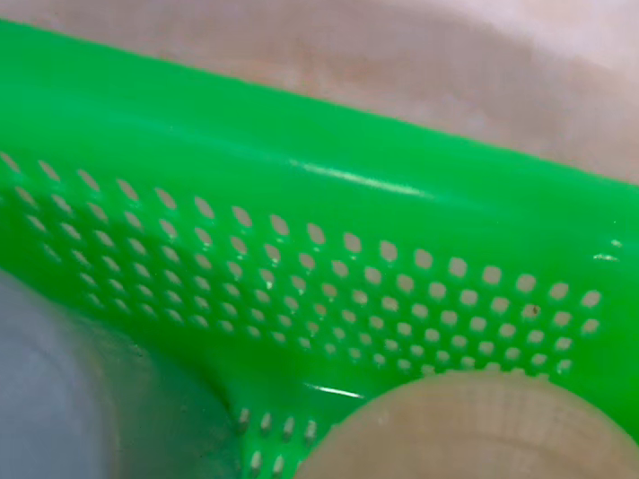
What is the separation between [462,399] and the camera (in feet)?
0.336

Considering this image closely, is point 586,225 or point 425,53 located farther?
point 425,53

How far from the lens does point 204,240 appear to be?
0.140 m

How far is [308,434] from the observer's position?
0.190 m

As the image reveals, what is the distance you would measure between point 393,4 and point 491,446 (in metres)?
0.182

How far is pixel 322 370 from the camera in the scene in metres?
0.183

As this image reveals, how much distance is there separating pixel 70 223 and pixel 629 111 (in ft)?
0.590

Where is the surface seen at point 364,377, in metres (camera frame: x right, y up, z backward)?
(0.013, -0.038, -0.178)

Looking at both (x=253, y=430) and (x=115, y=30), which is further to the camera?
(x=115, y=30)

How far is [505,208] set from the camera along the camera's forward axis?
4.23 inches

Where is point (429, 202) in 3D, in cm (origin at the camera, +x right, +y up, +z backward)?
(2.0, 0.6, -11.1)

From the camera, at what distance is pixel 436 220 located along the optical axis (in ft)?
0.370

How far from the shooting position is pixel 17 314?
118 mm

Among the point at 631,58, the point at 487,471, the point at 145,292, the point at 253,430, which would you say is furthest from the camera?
the point at 631,58

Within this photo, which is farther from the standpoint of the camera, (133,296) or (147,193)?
(133,296)

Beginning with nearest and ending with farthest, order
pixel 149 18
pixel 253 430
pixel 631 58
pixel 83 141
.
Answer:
pixel 83 141 → pixel 253 430 → pixel 631 58 → pixel 149 18

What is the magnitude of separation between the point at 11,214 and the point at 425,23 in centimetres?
14.7

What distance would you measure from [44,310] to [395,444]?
62 millimetres

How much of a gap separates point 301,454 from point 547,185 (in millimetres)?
118

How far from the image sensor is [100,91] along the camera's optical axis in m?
0.124

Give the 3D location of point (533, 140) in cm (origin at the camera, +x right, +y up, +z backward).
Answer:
(7.7, 3.5, -21.4)

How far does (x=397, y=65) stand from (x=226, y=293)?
11.2 centimetres

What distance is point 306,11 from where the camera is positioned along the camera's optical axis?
0.791 ft
